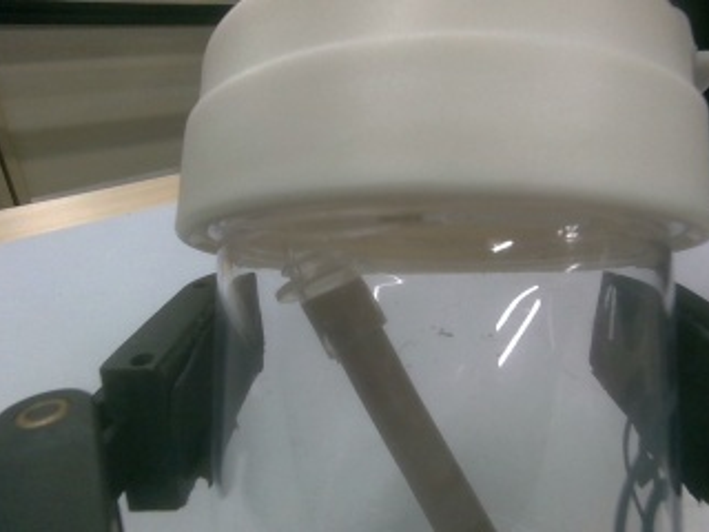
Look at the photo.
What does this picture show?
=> A clear container with a white lid and a brownish tube inside is held between dark gripper fingers above a pale surface.
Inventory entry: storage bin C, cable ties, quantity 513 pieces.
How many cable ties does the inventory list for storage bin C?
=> It lists 513 pieces.
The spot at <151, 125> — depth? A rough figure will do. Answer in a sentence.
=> From where the picture was taken, the spot at <151, 125> is about 56 inches away.
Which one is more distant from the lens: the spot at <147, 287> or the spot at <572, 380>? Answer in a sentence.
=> Between the spot at <147, 287> and the spot at <572, 380>, the object deeper in the scene is the spot at <147, 287>.
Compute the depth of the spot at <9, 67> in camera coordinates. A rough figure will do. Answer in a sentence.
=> Looking through the camera, the spot at <9, 67> is about 46 inches away.
